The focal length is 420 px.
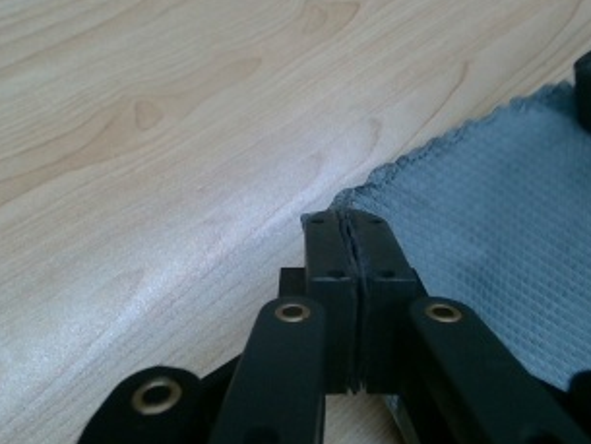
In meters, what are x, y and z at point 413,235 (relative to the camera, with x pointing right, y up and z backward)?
(0.033, -0.004, -0.116)

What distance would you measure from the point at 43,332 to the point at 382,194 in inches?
4.54

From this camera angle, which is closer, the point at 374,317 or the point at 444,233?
the point at 374,317

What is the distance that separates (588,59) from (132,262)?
163 mm

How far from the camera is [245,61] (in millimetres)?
195

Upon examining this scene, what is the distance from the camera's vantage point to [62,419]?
126mm

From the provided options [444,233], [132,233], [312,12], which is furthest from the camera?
[312,12]

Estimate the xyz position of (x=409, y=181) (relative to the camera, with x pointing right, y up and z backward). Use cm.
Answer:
(3.1, 1.1, -11.5)

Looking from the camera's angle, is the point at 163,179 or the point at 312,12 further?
the point at 312,12

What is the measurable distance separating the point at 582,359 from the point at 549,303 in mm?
20

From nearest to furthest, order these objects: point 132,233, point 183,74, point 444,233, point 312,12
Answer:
point 444,233 → point 132,233 → point 183,74 → point 312,12

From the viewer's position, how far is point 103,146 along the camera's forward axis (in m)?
0.167

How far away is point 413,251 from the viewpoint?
116mm

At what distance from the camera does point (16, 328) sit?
135mm

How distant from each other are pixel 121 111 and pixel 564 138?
0.542 feet

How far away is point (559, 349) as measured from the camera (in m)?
0.136

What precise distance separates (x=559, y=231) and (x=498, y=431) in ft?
0.378

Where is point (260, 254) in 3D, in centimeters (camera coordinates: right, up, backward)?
(-1.3, -1.2, -15.5)

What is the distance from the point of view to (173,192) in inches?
6.37

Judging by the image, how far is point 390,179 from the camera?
11.4 cm

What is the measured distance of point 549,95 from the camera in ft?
0.427

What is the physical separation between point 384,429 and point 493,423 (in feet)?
0.315

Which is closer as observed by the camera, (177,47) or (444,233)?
(444,233)
